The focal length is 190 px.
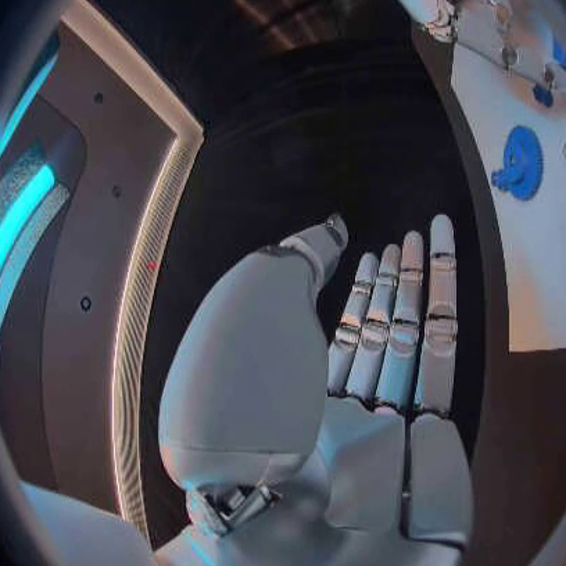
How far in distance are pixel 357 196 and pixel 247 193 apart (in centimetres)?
47.1

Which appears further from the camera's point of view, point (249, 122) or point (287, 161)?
point (249, 122)

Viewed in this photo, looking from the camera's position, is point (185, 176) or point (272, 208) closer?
point (272, 208)

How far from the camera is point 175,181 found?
1.131m

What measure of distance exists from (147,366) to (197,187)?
898mm

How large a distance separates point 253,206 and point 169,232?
710 millimetres

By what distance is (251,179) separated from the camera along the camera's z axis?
0.806 metres

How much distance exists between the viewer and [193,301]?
0.791 m

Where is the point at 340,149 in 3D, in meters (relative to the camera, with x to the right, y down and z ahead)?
(0.205, -0.403, 0.611)

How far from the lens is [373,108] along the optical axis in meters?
0.589

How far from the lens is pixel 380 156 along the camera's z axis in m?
0.532

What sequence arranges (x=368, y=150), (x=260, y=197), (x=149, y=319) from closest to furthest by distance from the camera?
(x=368, y=150) < (x=260, y=197) < (x=149, y=319)

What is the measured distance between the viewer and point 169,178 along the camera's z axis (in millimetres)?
1104

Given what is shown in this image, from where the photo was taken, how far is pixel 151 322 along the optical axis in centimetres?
95.7

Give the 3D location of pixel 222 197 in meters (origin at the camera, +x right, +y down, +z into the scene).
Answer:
(-0.305, -0.338, 0.881)

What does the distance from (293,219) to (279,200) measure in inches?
3.62

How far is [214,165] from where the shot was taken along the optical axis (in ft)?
3.397

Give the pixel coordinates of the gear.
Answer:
(523, 163)
